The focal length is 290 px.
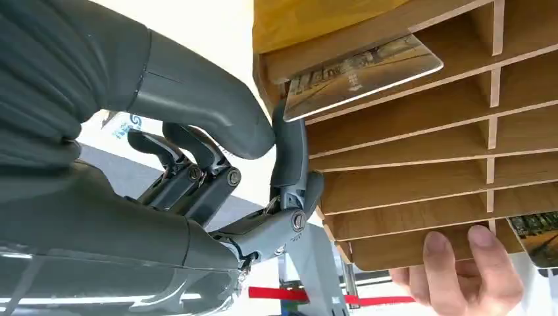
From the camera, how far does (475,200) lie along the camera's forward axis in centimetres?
18.2

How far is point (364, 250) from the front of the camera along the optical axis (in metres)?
0.23

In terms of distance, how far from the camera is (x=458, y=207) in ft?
0.61

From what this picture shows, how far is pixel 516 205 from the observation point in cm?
16.8

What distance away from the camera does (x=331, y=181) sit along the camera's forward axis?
0.643 feet

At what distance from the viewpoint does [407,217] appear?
19.7 cm

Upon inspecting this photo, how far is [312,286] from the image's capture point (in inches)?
55.25

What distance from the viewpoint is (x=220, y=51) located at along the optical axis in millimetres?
201

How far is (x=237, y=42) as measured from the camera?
0.20 meters
